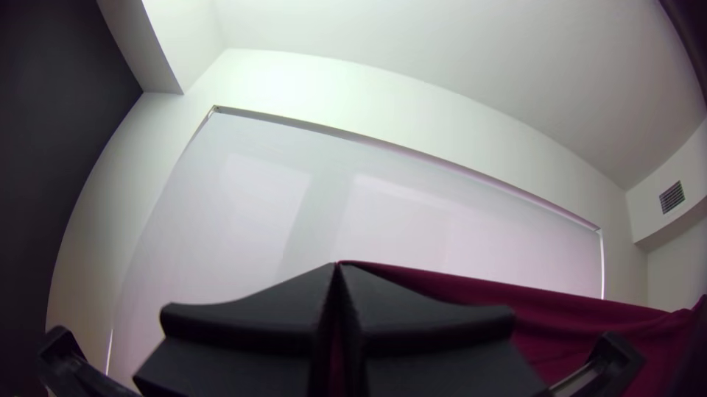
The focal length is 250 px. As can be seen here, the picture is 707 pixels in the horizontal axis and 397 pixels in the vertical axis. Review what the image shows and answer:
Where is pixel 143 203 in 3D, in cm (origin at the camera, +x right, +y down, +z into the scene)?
(-70.0, 0.0, 73.1)

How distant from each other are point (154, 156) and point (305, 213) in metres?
0.669

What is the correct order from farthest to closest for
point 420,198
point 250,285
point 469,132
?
point 469,132 > point 420,198 > point 250,285

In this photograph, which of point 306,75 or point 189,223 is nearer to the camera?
point 189,223

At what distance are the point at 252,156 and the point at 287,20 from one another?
2.106ft

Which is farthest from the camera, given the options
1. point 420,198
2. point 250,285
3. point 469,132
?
point 469,132

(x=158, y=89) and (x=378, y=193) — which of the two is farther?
(x=158, y=89)

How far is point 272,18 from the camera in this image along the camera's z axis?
2.877 feet

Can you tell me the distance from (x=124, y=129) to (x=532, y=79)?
1848 mm

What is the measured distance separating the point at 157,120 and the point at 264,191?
669 millimetres

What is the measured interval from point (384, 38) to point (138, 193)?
1.128 meters

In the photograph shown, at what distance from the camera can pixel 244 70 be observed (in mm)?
985

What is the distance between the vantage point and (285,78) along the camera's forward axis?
95.3 centimetres

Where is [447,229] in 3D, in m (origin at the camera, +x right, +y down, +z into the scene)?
(0.339, 0.078, 0.719)

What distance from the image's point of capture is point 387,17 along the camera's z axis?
0.759 meters

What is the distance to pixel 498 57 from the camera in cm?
71.8

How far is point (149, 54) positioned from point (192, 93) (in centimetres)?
30.4

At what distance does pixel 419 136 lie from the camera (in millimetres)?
845

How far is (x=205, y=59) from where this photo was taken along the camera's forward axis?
3.188 ft

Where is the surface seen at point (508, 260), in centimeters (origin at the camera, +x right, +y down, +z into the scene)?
(56.5, 18.8, 67.8)

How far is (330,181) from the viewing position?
0.770m

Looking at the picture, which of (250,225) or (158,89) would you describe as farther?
(158,89)

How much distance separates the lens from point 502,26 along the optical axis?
1.960ft
